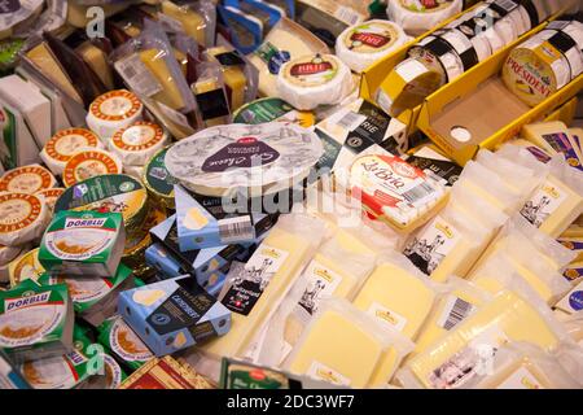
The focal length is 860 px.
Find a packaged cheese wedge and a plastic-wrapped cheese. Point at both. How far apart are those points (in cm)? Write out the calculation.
Packaged cheese wedge: pixel (483, 340), depth ≈ 91.1 cm
Plastic-wrapped cheese: pixel (254, 160), depth ≈ 101.4 cm
Gap across the image ≈ 31.6 cm
Depth gap = 101.4 - 91.1 = 10.3 cm
Distance = √(gap across the image² + depth gap²) = √(31.6² + 10.3²) = 33.2 cm
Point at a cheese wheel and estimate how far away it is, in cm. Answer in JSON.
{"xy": [368, 43], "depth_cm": 125.2}
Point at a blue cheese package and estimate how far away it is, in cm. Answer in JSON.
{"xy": [174, 314], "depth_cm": 93.6}
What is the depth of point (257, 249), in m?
1.02
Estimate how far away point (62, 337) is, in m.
0.92
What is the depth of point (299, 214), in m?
1.04
